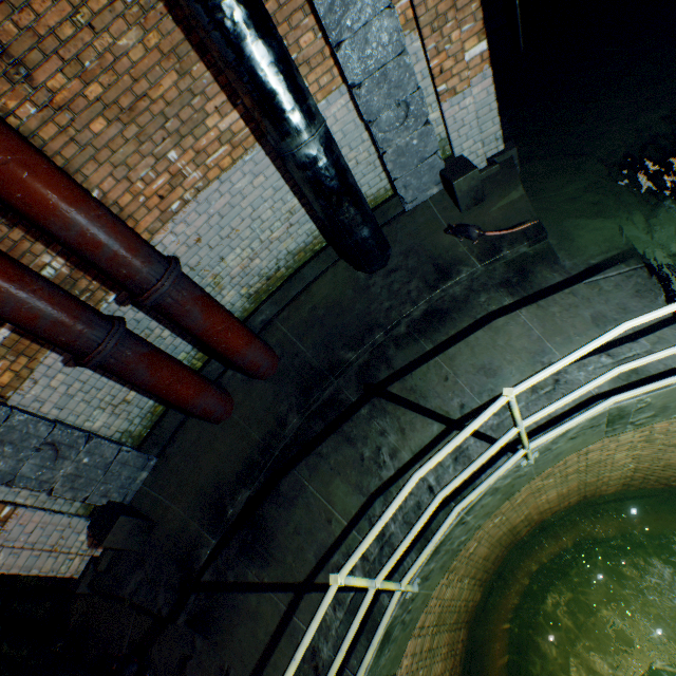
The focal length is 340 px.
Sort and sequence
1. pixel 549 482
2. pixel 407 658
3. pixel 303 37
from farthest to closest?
1. pixel 549 482
2. pixel 407 658
3. pixel 303 37

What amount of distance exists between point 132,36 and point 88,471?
435cm

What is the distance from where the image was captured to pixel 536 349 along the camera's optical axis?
324 cm

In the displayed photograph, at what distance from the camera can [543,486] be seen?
16.1ft

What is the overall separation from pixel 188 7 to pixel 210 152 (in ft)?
3.85

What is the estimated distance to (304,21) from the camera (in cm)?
329

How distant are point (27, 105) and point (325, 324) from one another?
3.52 metres

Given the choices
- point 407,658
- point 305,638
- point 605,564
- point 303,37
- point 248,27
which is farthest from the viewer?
point 605,564

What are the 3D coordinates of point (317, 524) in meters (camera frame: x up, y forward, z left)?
(-1.85, 3.35, 0.20)

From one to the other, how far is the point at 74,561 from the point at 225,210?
14.8 ft

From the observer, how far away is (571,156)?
14.7ft

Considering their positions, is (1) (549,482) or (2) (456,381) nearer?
(2) (456,381)

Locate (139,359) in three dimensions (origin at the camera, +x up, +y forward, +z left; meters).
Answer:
(-0.23, 3.57, 2.09)

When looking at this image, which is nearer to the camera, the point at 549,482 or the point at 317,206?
the point at 317,206

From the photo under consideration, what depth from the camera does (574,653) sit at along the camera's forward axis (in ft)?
30.6

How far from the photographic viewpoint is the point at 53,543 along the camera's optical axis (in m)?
3.70

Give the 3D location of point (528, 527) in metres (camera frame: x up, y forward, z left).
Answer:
(-3.53, 6.30, -3.55)

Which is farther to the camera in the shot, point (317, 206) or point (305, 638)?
point (317, 206)

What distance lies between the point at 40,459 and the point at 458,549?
428 cm

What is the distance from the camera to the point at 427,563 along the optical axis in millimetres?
2777

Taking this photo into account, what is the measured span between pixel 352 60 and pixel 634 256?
135 inches

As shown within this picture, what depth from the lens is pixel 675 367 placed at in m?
2.63

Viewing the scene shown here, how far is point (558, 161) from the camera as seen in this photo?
4.56m
